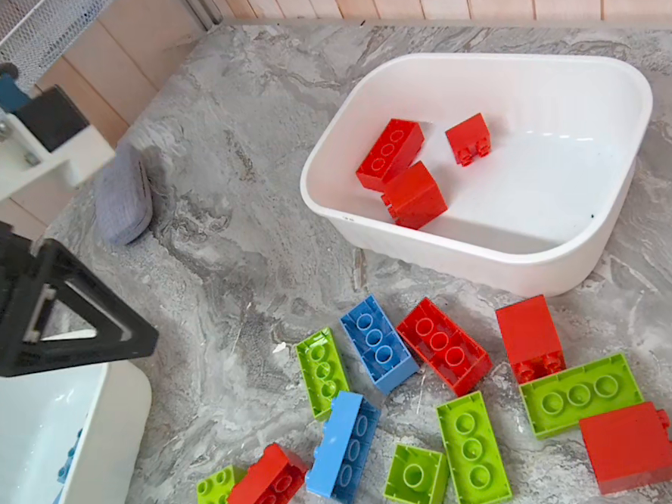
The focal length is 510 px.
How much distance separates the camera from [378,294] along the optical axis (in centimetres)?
41.2

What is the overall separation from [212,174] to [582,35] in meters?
0.414

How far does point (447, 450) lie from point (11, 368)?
0.237 metres

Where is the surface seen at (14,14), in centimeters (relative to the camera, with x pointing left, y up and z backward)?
(38.6, 26.7, -68.6)

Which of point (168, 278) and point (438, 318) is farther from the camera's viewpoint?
point (168, 278)

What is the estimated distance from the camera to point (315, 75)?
63.5 cm

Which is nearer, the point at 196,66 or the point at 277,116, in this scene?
the point at 277,116

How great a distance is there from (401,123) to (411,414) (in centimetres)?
25.1

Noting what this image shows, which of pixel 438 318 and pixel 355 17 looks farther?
pixel 355 17

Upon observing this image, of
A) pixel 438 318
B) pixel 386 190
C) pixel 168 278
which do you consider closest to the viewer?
pixel 438 318

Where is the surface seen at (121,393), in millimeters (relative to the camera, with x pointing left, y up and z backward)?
(174, -110, -427)

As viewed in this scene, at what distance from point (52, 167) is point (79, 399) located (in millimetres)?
282

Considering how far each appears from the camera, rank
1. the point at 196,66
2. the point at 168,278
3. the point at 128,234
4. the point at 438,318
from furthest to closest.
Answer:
the point at 196,66 → the point at 128,234 → the point at 168,278 → the point at 438,318

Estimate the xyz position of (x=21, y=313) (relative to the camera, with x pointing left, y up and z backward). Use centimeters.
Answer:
(14.9, -2.9, -25.8)

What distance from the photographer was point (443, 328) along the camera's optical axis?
358mm

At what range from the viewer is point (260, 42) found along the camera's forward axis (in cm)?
74.9

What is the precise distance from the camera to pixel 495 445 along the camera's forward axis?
0.951ft

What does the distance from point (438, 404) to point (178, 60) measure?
73.0 cm

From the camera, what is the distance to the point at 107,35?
0.803 metres

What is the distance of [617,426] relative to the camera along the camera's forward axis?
24.9cm

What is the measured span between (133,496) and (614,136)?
0.459 metres

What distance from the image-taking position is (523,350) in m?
0.296

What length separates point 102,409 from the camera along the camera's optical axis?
15.92 inches
